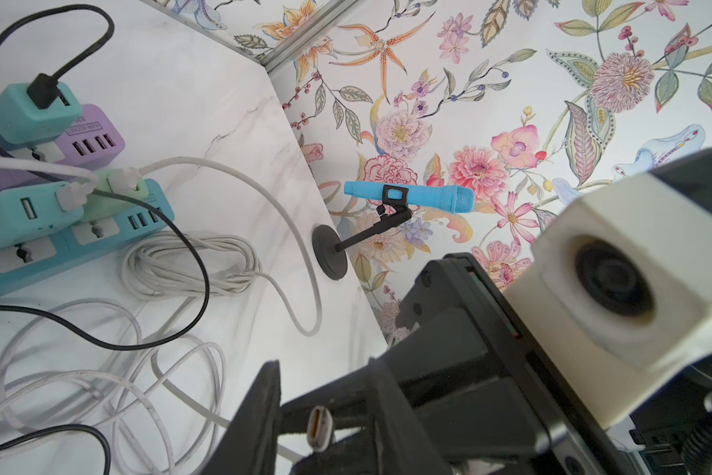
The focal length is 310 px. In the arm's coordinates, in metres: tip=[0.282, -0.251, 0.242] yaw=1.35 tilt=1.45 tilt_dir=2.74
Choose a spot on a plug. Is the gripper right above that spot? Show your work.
Plug: pixel (320, 428)
Going straight down, the gripper lands at: (325, 378)
Gap right in the picture ≈ 0.007 m
Gap up in the picture ≈ -0.010 m
Picture right, in the arm's axes = (cos(yaw), sin(yaw)) = (cos(1.35), sin(1.35)) = (0.219, 0.976)
Picture up, in the arm's axes = (-sin(yaw), cos(yaw)) = (-0.976, 0.219)
Move = gap right × picture right + gap up × picture up = 0.007 × (0.219, 0.976) + (-0.010) × (-0.976, 0.219) = (0.011, 0.005) m
Goal = tip + move = (0.282, -0.251) + (0.011, 0.005) = (0.293, -0.246) m
Length of the move = √(0.011² + 0.005²) = 0.012 m
Lined up (within 0.02 m)? 0.012 < 0.02, so yes
